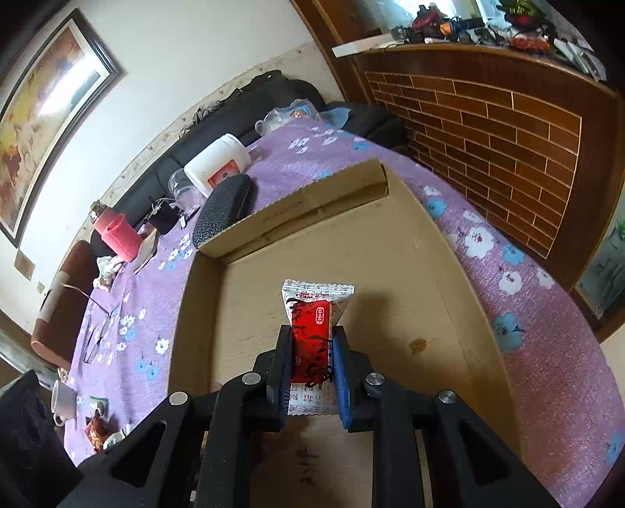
Figure out whether the box floor seen at <391, 313> or the pink knitted sleeve seen at <117, 233> is nearer the camera.
A) the pink knitted sleeve B) the box floor
B

How far does the wooden counter seen at <488, 129> lie from the point of view of this shot?
A) 6.8 in B) 18.1 in C) 11.1 in D) 29.7 in
B

I'd like the distance from the camera to the spot at <395, 225>.
A) 13.7 in B) 7.3 in
B

checking depth order, the spot at <329, 233> or the spot at <311, 382> nearer the camera?
A) the spot at <329, 233> B) the spot at <311, 382>
B

Judging from the image, how far is the pink knitted sleeve seen at <117, 233> from the wooden counter seen at <488, 129>?
A) 72.0 in B) 23.3 in C) 41.0 in
C

From where this photo was taken, how far away is the spot at <263, 421>?
A) 1.5 in B) 2.6 in C) 0.5 in D) 0.8 in
B

How far does the spot at <369, 184> lie from the point of view of this shot?
A) 2.0 in B) 3.9 in C) 7.8 in
C

Can you tell if the spot at <382, 224> is more than 3 in away from the camera?
A) No B) Yes
B

